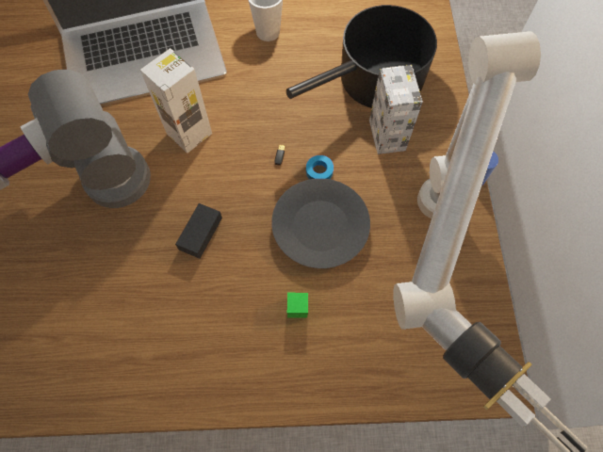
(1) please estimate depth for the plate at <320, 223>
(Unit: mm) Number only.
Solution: 1042
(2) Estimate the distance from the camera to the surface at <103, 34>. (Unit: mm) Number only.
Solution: 1232
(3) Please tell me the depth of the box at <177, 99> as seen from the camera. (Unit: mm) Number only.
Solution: 965
